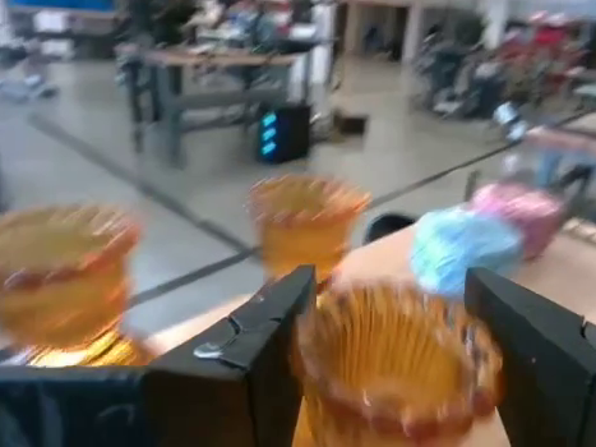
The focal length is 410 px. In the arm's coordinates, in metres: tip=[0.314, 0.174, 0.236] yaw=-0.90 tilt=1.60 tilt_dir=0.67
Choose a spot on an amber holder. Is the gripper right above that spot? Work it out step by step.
Amber holder: at (397, 359)
Going straight down, the gripper lands: below the picture
Error right in the picture: about 0.001 m
Error up in the picture: about -0.018 m (as if seen from straight overhead; perspective puts the point's pixel above the landing spot)
Picture right, in the arm's axes = (cos(yaw), sin(yaw)) = (cos(-0.90), sin(-0.90)) = (0.622, -0.783)
Picture up, in the arm's axes = (-sin(yaw), cos(yaw)) = (0.783, 0.622)
Move = error right * picture right + error up * picture up = 0.001 * (0.622, -0.783) + (-0.018) * (0.783, 0.622) = (-0.013, -0.012) m
Goal = tip + move = (0.314, 0.174) + (-0.013, -0.012) = (0.301, 0.162) m
Length of the move = sqrt((-0.013)^2 + (-0.012)^2) = 0.018 m
Lined up (within 0.02 m)? 0.018 < 0.02, so yes
